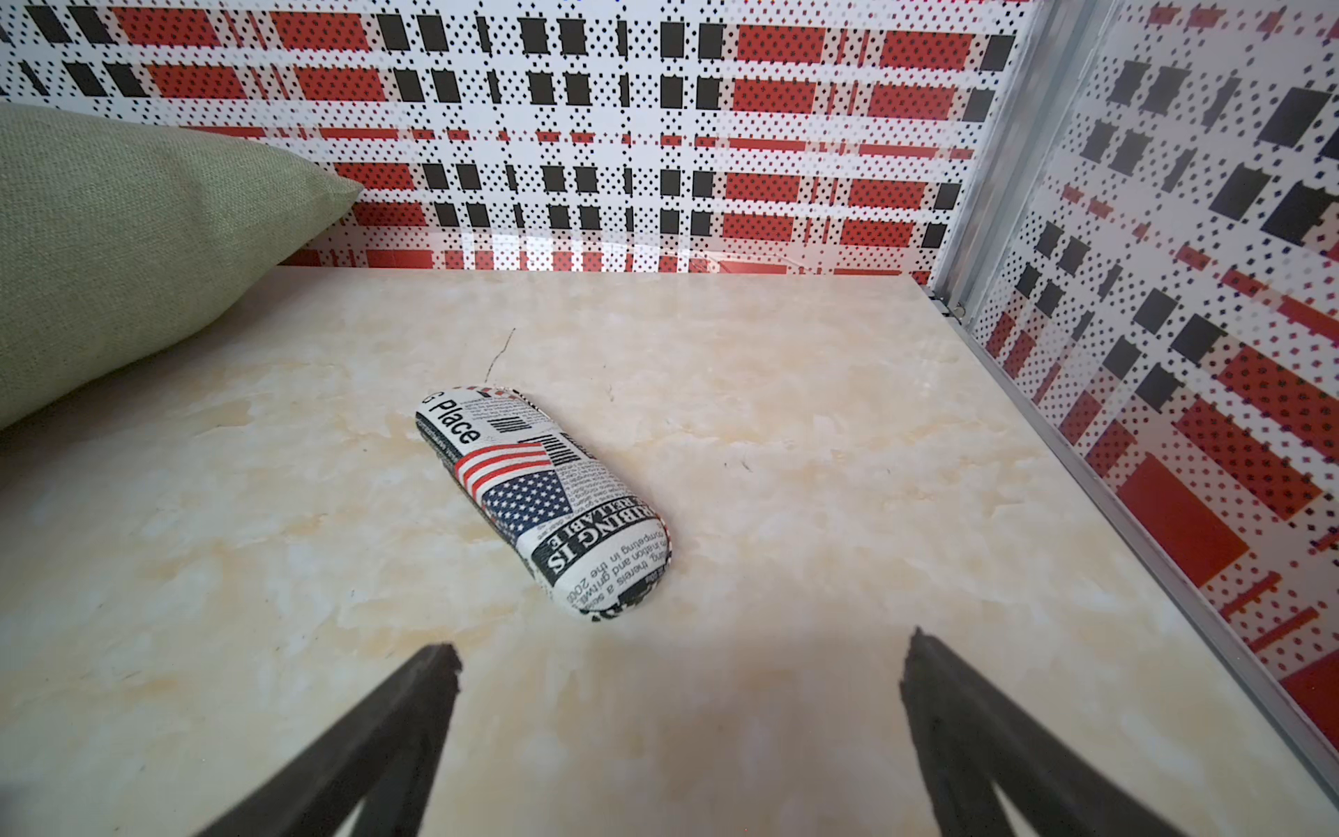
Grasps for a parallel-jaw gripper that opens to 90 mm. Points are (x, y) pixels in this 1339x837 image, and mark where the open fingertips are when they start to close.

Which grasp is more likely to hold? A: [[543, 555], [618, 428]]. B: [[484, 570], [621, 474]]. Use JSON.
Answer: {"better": "B", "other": "finger_hits_object"}

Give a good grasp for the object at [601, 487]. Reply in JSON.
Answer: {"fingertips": [[464, 544], [600, 456]]}

